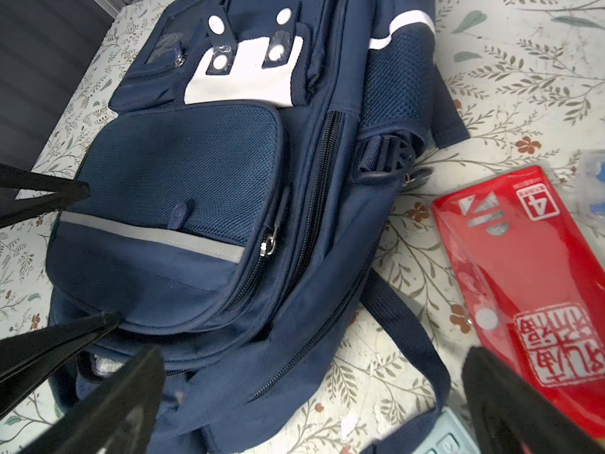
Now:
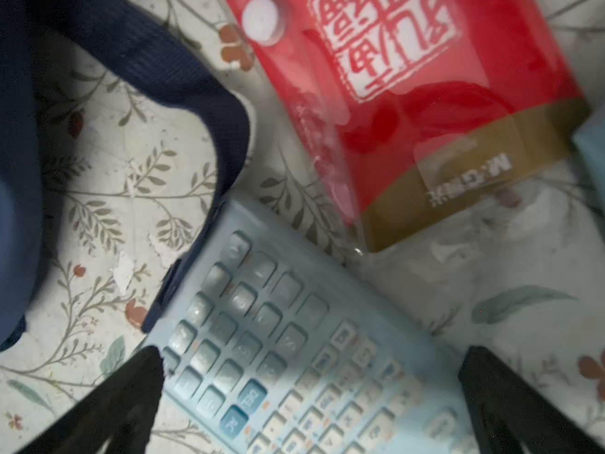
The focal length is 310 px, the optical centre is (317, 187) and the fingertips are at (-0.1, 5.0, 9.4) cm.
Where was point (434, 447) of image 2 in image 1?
out of view
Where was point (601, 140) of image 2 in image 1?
out of view
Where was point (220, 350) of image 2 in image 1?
out of view
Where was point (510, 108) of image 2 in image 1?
out of view
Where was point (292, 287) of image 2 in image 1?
out of view
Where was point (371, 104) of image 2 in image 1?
[549, 389]
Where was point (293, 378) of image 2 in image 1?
out of view
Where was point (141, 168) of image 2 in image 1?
[382, 360]
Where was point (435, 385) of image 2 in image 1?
out of view
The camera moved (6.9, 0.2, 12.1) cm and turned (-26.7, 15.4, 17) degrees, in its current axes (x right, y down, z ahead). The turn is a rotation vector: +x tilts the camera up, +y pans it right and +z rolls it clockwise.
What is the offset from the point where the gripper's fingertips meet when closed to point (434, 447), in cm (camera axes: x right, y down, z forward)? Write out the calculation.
In image 1: out of view, so can't triangulate
Estimated depth: about 10.2 cm
Right of the camera: about 3.9 cm
Down from the camera: about 8.1 cm
From the fingertips = (right, down, depth) - fingertips = (3.9, 8.1, 10.2) - (-0.1, 5.0, 9.4) = (4.0, 3.1, 0.8) cm
Is that point where the fingertips would close? no
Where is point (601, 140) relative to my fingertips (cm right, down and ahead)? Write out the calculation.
In image 1: out of view, so can't triangulate
Estimated depth: about 7.9 cm
Right of the camera = (x - centre x) * depth / focal length = (601 - 317) * 7.9 / 310 = 7.2 cm
Down from the camera = (y - centre y) * depth / focal length = (140 - 187) * 7.9 / 310 = -1.2 cm
From the fingertips = (right, down, depth) - fingertips = (7.2, -1.2, 7.9) - (-0.1, 5.0, 9.4) = (7.3, -6.2, -1.5) cm
Is that point where the fingertips would close? no
